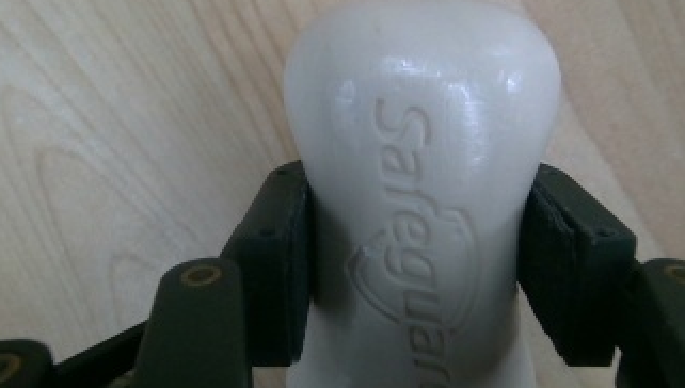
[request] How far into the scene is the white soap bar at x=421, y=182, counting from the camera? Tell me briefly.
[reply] The depth is 0.066 m.
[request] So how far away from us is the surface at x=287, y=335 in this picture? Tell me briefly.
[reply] The depth is 0.071 m.
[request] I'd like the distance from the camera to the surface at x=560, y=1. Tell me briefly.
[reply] It's 0.097 m away.
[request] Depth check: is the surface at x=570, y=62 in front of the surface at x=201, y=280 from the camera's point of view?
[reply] no
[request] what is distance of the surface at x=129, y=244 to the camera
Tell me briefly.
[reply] That's 0.114 m.
